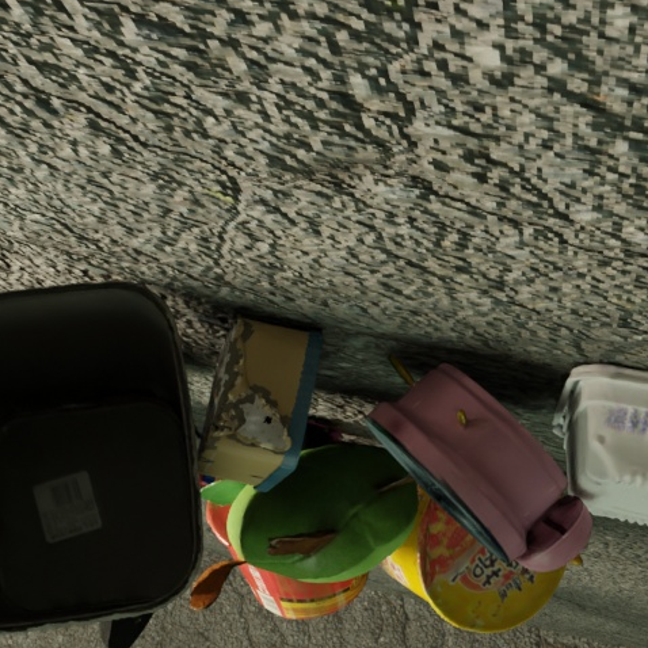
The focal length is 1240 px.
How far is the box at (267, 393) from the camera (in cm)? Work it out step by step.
Endpoints: (276, 324), (244, 482)
Real size ≈ 10.3 cm
Size in pixels = sqrt((276 - 244)^2 + (482 - 324)^2) = 161 px
Distance from the camera = focal length * real size / size in pixels = 1240 * 10.3 / 161 = 79.3 cm
